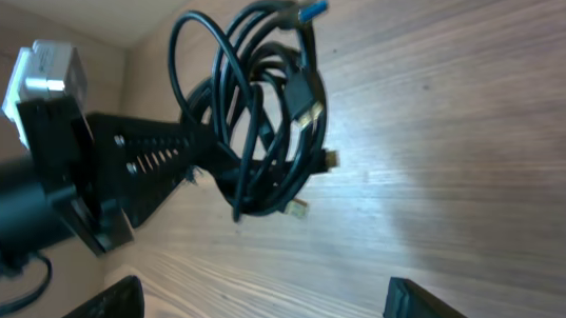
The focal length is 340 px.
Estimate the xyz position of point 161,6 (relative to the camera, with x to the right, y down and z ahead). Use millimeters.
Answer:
(-258, -324, 723)

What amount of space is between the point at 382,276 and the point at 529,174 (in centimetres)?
15.4

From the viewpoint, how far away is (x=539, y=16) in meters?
0.279

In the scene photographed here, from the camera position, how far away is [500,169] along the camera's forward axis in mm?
281

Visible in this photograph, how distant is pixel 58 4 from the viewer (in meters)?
0.709

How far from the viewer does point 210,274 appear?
0.525 meters

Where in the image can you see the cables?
(264, 118)

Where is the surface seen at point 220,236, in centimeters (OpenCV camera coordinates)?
(-9.6, 11.9, 51.9)

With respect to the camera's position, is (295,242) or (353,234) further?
(295,242)

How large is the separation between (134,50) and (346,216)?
0.766 m

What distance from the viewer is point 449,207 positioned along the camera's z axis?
30.3 cm

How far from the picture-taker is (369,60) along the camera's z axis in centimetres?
38.2

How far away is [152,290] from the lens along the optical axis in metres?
0.647

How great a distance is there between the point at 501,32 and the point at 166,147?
28.8 centimetres

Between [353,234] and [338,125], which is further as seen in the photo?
[338,125]

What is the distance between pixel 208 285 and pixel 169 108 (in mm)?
367

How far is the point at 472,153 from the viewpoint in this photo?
29.6 cm

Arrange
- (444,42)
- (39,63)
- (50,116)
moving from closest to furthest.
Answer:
(50,116)
(39,63)
(444,42)
